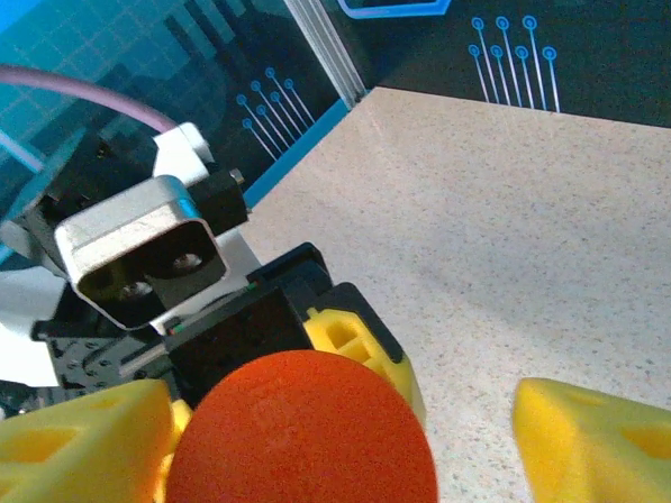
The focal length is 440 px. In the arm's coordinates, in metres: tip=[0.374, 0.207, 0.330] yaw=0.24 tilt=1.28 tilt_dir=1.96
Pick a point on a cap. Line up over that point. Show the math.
Cap: pixel (300, 437)
Where the gripper would land: (340, 401)
Gap right in the image ≈ -0.003 m
Gap up in the image ≈ -0.011 m
Image right, in the arm's axes = (cos(yaw), sin(yaw)) = (cos(0.24), sin(0.24)) = (0.971, 0.238)
Image up, in the arm's axes = (-sin(yaw), cos(yaw)) = (-0.238, 0.971)
Move = gap right × image right + gap up × image up = -0.003 × (0.971, 0.238) + (-0.011) × (-0.238, 0.971) = (0.000, -0.011) m
Goal = tip + move = (0.374, 0.207) + (0.000, -0.011) = (0.374, 0.196) m
Length of the move = √(0.000² + (-0.011)²) = 0.011 m
Lined up to begin with (within 0.02 m)? 0.011 < 0.02, so yes
